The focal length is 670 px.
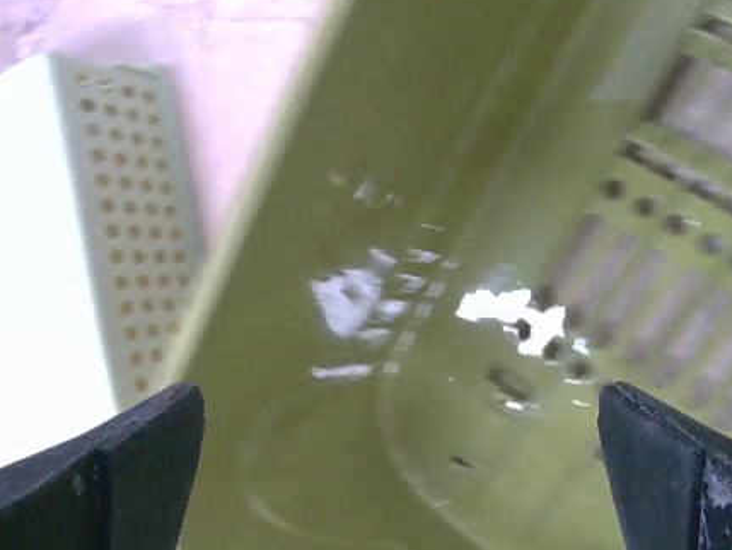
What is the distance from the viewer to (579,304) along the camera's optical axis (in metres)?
0.31

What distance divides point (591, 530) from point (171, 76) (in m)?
0.37

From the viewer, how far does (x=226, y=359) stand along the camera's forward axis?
247 mm

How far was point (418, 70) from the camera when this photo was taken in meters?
0.25

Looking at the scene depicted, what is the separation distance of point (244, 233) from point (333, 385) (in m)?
0.12

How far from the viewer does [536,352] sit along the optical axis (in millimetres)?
318

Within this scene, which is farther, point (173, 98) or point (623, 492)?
point (173, 98)

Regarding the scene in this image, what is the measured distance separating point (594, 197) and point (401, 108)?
10.9 cm

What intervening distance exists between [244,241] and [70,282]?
7.82 inches

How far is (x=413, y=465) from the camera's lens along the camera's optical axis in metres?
0.35

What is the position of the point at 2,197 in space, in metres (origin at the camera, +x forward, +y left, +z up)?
(0.408, 0.213, 0.045)

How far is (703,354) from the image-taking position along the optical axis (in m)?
0.28

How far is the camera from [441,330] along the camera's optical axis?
341mm

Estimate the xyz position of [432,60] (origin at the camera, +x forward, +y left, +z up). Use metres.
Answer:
(0.249, -0.024, 0.078)

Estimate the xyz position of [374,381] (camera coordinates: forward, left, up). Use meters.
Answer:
(0.348, -0.005, -0.056)

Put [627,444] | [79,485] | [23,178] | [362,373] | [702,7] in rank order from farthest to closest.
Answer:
[23,178] → [362,373] → [702,7] → [627,444] → [79,485]

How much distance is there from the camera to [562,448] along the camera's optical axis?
31.1cm

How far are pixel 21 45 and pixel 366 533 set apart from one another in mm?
448

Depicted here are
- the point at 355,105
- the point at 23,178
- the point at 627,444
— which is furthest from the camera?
the point at 23,178

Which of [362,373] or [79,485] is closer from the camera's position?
[79,485]

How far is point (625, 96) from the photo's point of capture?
299mm

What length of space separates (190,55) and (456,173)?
0.710 ft
